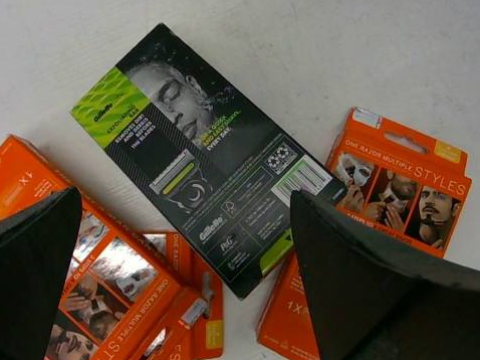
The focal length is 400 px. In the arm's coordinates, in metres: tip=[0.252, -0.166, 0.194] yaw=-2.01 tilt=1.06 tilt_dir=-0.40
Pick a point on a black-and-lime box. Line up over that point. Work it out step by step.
Black-and-lime box: at (207, 156)
Spot straight below the gripper: (206, 205)
Error right in the picture ≈ 0.000 m
Error up in the picture ≈ 0.032 m
Picture right, in the arm's axes = (cos(yaw), sin(yaw)) = (cos(-2.01), sin(-2.01)) = (-0.425, -0.905)
Picture up, in the arm's axes = (-sin(yaw), cos(yaw)) = (0.905, -0.425)
Move = error right × picture right + error up × picture up = 0.000 × (-0.425, -0.905) + 0.032 × (0.905, -0.425) = (0.029, -0.014) m
New position = tip + move = (0.252, -0.166) + (0.029, -0.014) = (0.281, -0.180) m
Distance to move = √(0.029² + (-0.014)²) = 0.032 m
Lined up already (within 0.02 m)? 0.032 ≥ 0.02, so no
